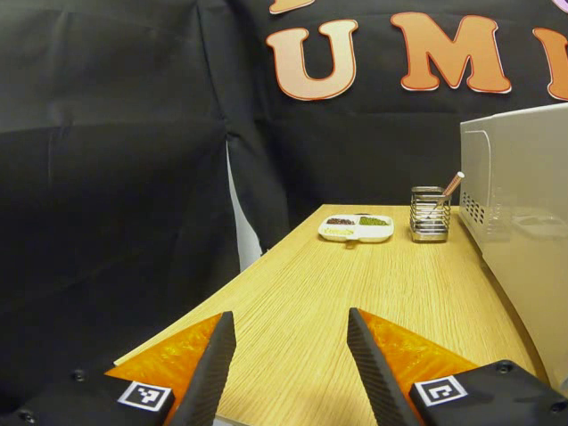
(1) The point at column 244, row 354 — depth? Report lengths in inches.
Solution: 9.6 inches
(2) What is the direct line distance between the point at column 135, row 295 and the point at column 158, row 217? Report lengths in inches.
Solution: 10.0 inches
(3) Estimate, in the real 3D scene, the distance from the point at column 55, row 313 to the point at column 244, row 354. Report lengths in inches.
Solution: 20.8 inches
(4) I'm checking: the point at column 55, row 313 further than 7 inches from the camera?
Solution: yes
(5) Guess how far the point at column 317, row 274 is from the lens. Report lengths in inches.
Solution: 17.0 inches
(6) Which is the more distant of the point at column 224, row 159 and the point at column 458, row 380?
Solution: the point at column 224, row 159
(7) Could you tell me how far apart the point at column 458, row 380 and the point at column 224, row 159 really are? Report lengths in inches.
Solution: 39.6 inches
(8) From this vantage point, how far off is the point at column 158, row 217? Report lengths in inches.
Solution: 28.9 inches
